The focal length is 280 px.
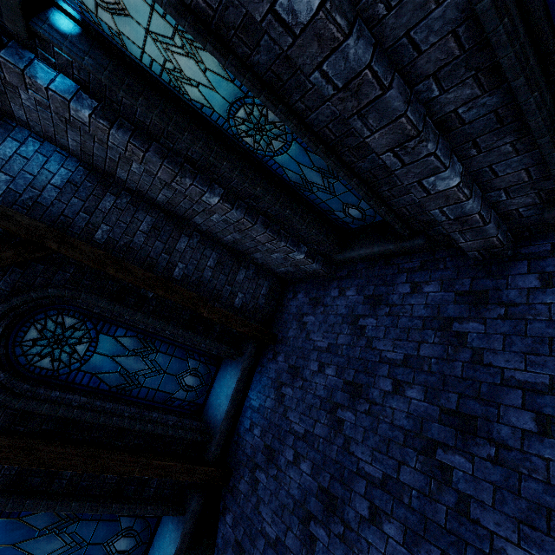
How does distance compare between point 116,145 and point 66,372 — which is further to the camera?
point 66,372

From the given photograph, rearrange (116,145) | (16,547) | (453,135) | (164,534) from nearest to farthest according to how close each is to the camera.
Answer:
(453,135) < (116,145) < (16,547) < (164,534)

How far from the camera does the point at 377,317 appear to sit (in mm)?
4551

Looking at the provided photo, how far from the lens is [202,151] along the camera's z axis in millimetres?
3746

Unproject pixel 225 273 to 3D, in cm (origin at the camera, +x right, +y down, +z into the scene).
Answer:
(-119, -9, 632)

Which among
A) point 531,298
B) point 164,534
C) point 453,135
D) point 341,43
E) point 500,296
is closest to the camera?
point 341,43

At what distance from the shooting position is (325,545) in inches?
141

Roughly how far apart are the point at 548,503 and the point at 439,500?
93cm

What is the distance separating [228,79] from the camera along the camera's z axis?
3.05 metres

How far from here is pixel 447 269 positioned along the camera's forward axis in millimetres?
3988

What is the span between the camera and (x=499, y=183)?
2.86m

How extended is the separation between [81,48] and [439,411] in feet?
18.8

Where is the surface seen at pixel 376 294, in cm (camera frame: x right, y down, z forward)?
(171, 29, 478)

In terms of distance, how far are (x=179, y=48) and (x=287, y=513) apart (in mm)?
6254

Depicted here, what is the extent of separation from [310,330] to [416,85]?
437cm

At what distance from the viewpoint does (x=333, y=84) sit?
2.22m

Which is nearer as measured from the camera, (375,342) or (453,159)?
(453,159)

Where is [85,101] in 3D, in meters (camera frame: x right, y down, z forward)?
(-2.47, -2.26, 3.57)

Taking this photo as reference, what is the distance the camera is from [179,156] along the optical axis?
166 inches

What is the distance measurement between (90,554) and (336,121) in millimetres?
7774

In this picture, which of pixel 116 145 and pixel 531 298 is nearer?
pixel 531 298

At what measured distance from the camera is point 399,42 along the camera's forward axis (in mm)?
2061

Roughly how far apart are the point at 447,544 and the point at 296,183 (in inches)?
180
